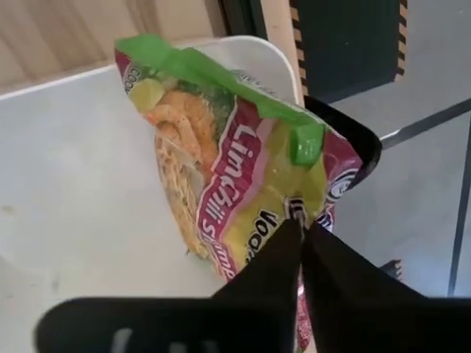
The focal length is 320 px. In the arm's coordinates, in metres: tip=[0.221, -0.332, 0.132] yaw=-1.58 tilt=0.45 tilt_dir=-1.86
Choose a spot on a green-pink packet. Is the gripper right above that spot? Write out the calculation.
Green-pink packet: pixel (228, 168)
Spot straight below the gripper: (204, 126)
Error right in the picture ~ -0.016 m, ignoring height (the point only appears right of the landing spot because of the viewpoint)
Error up in the picture ~ 0.017 m, ignoring height (the point only appears below the landing spot because of the viewpoint)
Picture right, in the arm's axes = (cos(yaw), sin(yaw)) = (cos(-1.58), sin(-1.58)) = (-0.009, -1.000)
Picture up, in the arm's axes = (-sin(yaw), cos(yaw)) = (1.000, -0.009)
Move = error right * picture right + error up * picture up = -0.016 * (-0.009, -1.000) + 0.017 * (1.000, -0.009) = (0.017, 0.016) m
New position = tip + move = (0.221, -0.332) + (0.017, 0.016) = (0.238, -0.316) m
Distance to move = sqrt(0.017**2 + 0.016**2) = 0.023 m
Lined up (within 0.02 m)? 0.023 >= 0.02, so no
